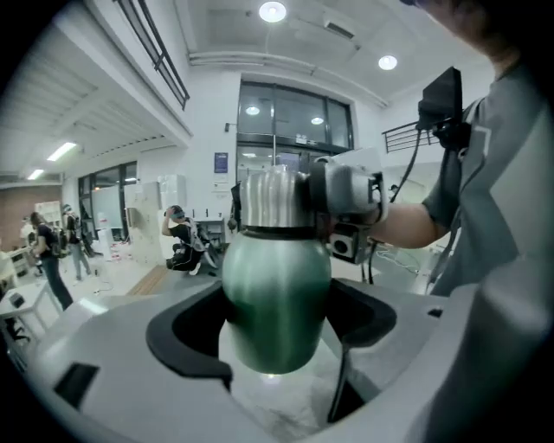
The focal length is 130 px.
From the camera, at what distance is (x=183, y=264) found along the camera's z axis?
1738mm

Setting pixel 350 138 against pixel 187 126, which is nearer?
pixel 187 126

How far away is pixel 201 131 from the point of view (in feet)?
8.087

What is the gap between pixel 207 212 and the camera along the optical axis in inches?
109.91

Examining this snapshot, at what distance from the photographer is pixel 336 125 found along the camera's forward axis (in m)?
3.543

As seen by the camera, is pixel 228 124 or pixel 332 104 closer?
pixel 228 124

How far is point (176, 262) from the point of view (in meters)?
1.681

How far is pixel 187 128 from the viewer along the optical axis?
2.112 metres

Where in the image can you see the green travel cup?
(277, 293)

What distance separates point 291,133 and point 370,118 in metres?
3.134

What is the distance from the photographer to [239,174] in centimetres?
306.0

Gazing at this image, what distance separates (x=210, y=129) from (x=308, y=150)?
2.602 meters

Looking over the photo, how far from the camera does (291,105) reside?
3099mm

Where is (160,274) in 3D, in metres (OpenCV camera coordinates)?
(-2.225, 1.073, 1.939)

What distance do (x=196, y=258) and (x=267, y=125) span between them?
137.47 inches

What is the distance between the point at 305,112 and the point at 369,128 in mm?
2308

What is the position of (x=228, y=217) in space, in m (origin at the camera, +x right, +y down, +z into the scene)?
(-1.078, -0.045, 2.933)
